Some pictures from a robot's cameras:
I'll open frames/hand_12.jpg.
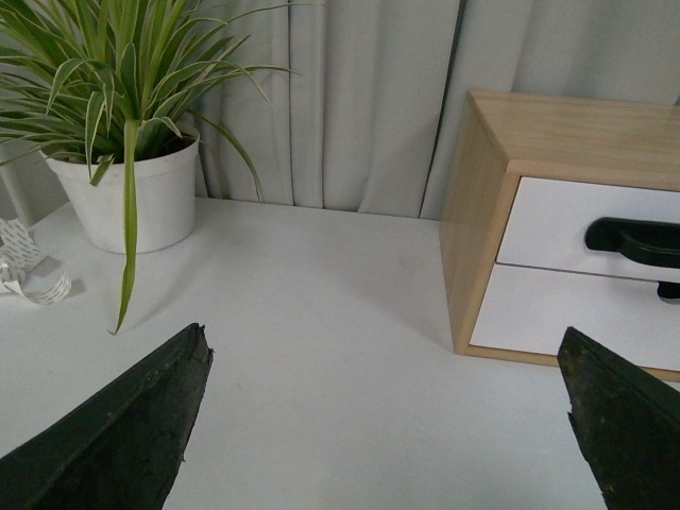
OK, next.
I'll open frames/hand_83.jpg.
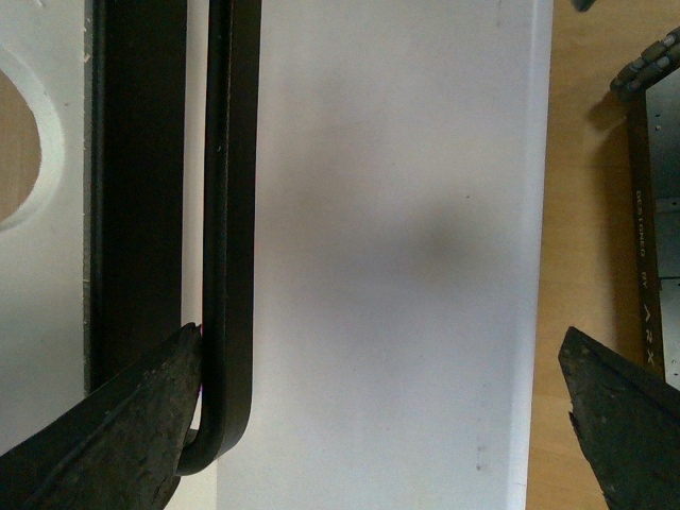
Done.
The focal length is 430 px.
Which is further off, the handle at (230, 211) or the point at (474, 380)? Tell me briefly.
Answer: The point at (474, 380), I'd say.
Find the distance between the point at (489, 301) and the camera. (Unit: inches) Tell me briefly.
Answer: Maybe 8.4 inches.
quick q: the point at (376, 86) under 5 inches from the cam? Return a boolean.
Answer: False
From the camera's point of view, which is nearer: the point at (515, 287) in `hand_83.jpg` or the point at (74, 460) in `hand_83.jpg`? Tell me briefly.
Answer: The point at (74, 460) in `hand_83.jpg`.
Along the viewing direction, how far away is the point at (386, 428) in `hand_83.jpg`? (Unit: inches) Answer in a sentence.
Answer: The camera is 9.1 inches from the point at (386, 428) in `hand_83.jpg`.
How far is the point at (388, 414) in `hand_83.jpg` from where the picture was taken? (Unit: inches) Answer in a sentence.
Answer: It's roughly 9.1 inches from the lens.
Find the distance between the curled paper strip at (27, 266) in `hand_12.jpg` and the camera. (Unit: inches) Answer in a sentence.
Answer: Its depth is about 20.6 inches.
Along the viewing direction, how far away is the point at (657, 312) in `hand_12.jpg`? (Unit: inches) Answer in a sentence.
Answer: It's 14.4 inches away.
